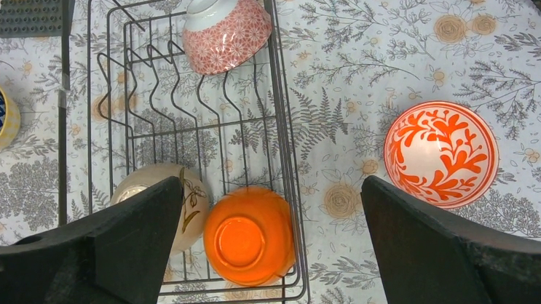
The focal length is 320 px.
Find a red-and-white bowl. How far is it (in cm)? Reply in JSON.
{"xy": [442, 153], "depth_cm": 37.1}
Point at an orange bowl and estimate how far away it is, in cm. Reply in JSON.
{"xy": [249, 236], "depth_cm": 32.6}
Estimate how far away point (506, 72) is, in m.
0.39
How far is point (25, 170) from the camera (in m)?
0.47
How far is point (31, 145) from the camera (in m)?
0.47
